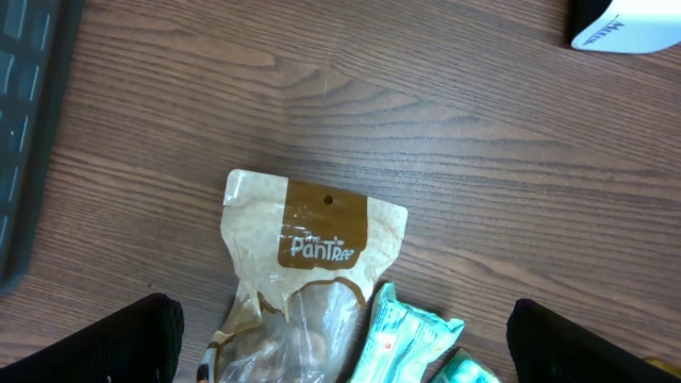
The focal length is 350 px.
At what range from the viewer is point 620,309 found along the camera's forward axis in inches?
12.74

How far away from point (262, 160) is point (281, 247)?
89mm

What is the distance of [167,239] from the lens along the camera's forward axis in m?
0.297

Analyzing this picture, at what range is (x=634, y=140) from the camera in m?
0.318

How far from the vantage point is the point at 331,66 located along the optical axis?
0.982 feet

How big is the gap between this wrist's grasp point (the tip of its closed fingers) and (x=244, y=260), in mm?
170

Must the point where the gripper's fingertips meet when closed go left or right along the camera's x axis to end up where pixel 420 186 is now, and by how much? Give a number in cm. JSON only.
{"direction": "right", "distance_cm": 7.1}

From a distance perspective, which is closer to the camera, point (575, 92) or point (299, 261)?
point (299, 261)

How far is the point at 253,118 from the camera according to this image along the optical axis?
0.974 ft

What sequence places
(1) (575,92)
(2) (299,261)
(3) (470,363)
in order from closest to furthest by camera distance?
(2) (299,261), (3) (470,363), (1) (575,92)

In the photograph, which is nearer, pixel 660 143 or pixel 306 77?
pixel 306 77

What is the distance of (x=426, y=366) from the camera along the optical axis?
286 millimetres

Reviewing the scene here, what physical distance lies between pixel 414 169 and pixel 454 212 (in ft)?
0.175

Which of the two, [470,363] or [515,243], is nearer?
[470,363]

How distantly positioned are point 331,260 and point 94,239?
20.8 cm

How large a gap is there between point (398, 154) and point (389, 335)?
0.498 ft

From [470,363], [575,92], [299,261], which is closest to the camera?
[299,261]

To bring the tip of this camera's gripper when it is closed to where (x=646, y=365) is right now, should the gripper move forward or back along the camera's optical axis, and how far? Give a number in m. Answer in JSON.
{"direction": "back", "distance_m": 0.035}

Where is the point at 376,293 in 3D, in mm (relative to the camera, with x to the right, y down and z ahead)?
(31, 89, 307)

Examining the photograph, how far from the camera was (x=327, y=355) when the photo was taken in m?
0.284

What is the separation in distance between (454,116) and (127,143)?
11.20 inches

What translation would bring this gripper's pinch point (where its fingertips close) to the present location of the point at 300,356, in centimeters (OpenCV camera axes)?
(-3.1, 9.6, 17.6)

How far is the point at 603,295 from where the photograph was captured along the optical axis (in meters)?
0.322

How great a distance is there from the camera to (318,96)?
0.299 meters

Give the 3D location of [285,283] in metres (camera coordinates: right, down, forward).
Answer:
(-0.041, 0.066, 0.252)

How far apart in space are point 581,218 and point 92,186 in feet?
1.432

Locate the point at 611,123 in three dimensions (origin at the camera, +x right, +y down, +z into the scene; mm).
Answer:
(249, -64, 316)
